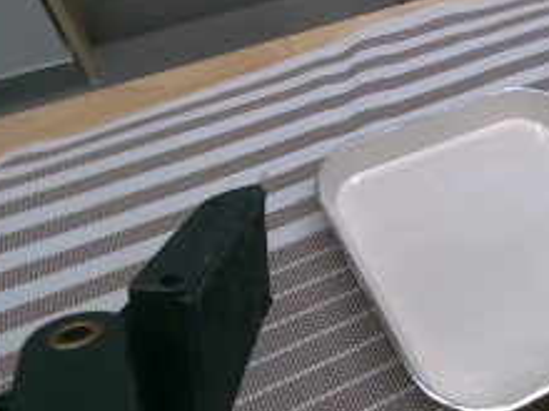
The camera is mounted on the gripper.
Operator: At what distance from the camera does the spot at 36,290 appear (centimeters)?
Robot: Around 27 cm.
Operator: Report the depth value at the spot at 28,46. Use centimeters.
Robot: Around 132 cm.
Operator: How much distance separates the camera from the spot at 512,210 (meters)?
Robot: Around 0.25 m.
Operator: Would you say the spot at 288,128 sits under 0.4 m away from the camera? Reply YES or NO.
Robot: YES.
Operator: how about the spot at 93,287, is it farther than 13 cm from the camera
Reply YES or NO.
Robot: YES.
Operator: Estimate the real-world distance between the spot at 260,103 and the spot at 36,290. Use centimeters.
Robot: Around 16 cm.
